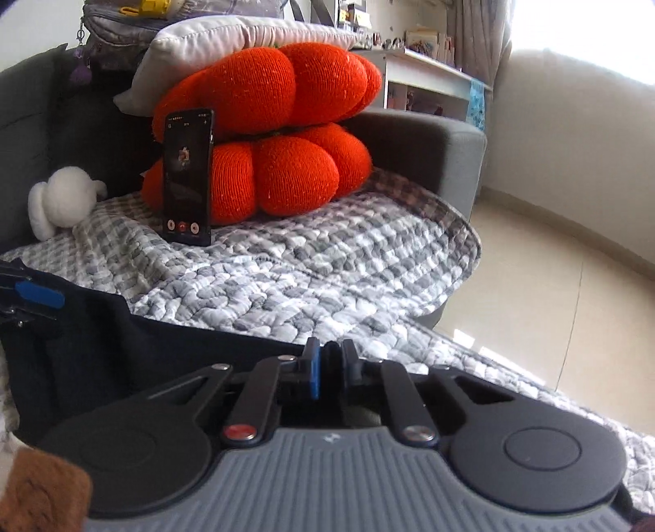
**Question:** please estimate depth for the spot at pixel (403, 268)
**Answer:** The camera sees the spot at pixel (403, 268) at a depth of 37.9 centimetres.

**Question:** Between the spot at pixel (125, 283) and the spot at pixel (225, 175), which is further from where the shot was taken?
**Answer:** Depth comparison of the spot at pixel (225, 175) and the spot at pixel (125, 283): the farther is the spot at pixel (225, 175).

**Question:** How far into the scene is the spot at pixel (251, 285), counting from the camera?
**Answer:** The camera is separated from the spot at pixel (251, 285) by 23.1 centimetres.

